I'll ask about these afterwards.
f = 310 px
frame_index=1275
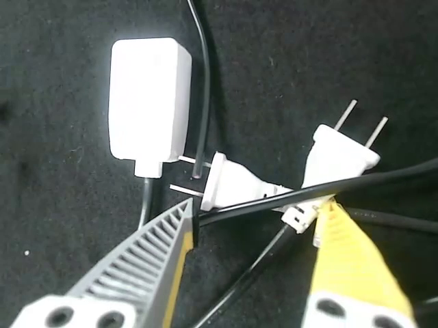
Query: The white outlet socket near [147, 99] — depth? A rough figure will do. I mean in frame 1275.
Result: Roughly 13 cm from the viewpoint.
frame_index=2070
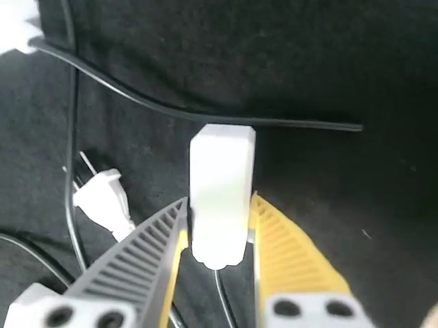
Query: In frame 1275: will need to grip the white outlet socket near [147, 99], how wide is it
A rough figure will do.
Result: I'd say 3 cm.
